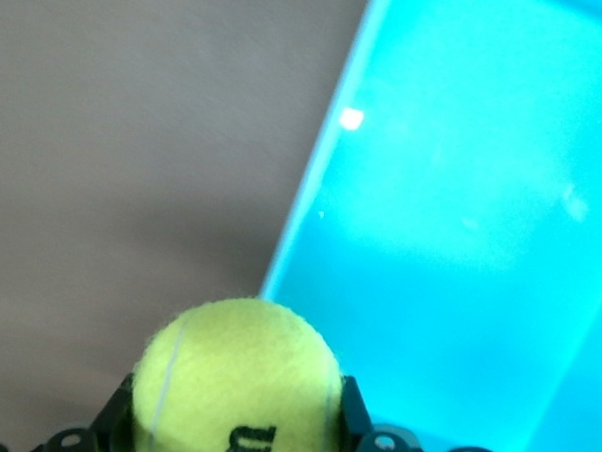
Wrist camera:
What's the camera's distance to the blue bin at (x=459, y=207)?
[a] 207 mm
[b] 138 mm
[c] 461 mm
[d] 309 mm
=> [d] 309 mm
What depth would a depth sensor at the camera report for the yellow-green tennis ball at (x=235, y=405)?
[a] 120 mm
[b] 65 mm
=> [a] 120 mm
Next, the distance between the blue bin at (x=459, y=207) and the yellow-green tennis ball at (x=235, y=405).
[a] 511 mm
[b] 48 mm
[c] 233 mm
[d] 106 mm
=> [c] 233 mm
Work out how far point (x=72, y=200) is from the camera's viewpoint.
[a] 291 mm
[b] 136 mm
=> [a] 291 mm
